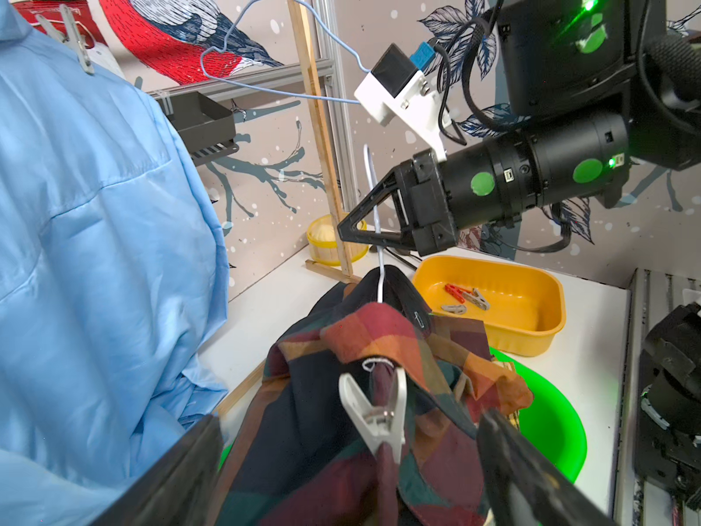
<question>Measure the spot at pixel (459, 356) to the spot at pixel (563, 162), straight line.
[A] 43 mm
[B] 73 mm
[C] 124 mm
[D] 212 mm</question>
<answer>D</answer>
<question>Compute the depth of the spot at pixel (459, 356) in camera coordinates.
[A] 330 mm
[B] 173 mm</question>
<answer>A</answer>
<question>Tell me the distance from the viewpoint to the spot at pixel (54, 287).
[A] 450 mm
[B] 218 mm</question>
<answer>B</answer>
